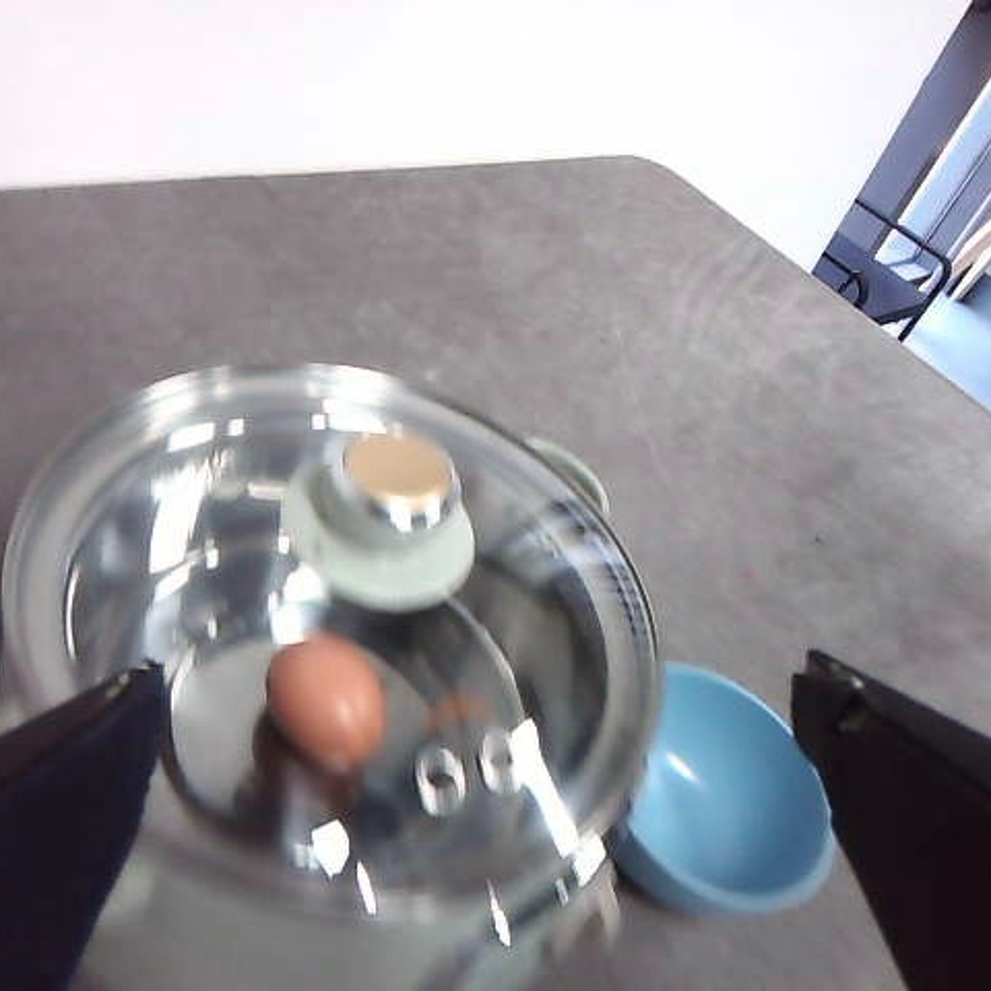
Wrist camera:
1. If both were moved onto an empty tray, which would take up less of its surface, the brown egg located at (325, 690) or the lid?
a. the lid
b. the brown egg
b
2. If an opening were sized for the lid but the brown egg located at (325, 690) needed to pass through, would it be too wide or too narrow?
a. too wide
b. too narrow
a
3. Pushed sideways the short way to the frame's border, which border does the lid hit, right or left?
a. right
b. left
b
